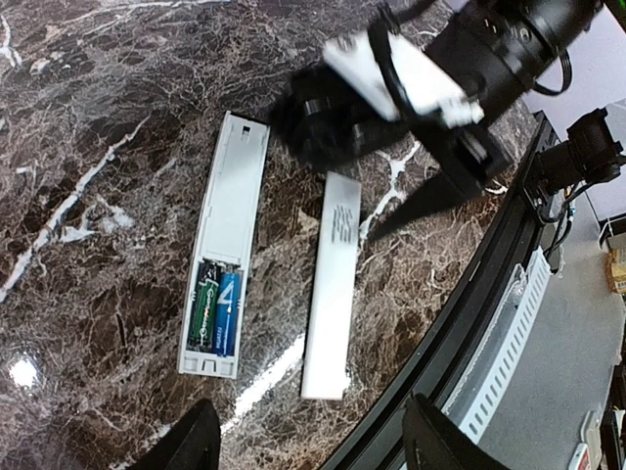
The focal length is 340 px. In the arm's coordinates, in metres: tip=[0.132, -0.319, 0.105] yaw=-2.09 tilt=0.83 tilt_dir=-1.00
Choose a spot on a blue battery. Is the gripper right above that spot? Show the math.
Blue battery: pixel (227, 312)
Going straight down, the gripper lands at: (234, 378)
Error right in the picture ≈ -0.010 m
Error up in the picture ≈ 0.036 m
Picture right, in the arm's axes = (cos(yaw), sin(yaw)) = (cos(-2.09), sin(-2.09)) = (-0.496, -0.868)
Picture up, in the arm's axes = (-sin(yaw), cos(yaw)) = (0.868, -0.496)
Move = error right × picture right + error up × picture up = -0.010 × (-0.496, -0.868) + 0.036 × (0.868, -0.496) = (0.036, -0.009) m
Target = tip + move = (0.132, -0.319) + (0.036, -0.009) = (0.168, -0.328) m
Length of the move = √(0.036² + (-0.009)²) = 0.037 m
Lined up (within 0.02 m)? 0.037 ≥ 0.02, so no
